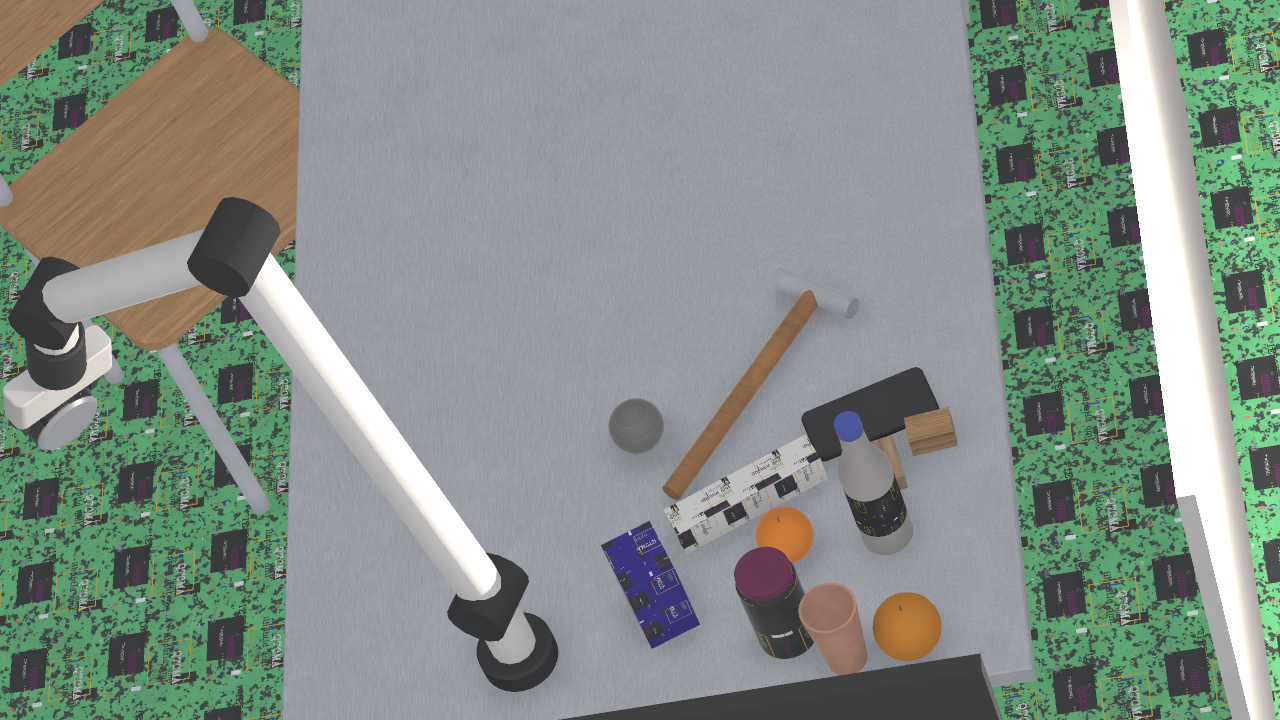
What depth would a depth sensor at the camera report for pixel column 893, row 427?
about 4.54 meters
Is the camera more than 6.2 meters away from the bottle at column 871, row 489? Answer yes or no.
no
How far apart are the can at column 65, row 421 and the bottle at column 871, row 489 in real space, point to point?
about 0.92 meters
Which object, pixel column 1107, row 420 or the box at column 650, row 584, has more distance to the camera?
pixel column 1107, row 420
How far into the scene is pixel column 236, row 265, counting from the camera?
about 3.87 meters
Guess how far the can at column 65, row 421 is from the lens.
about 4.40 meters
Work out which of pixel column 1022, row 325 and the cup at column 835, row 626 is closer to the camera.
the cup at column 835, row 626
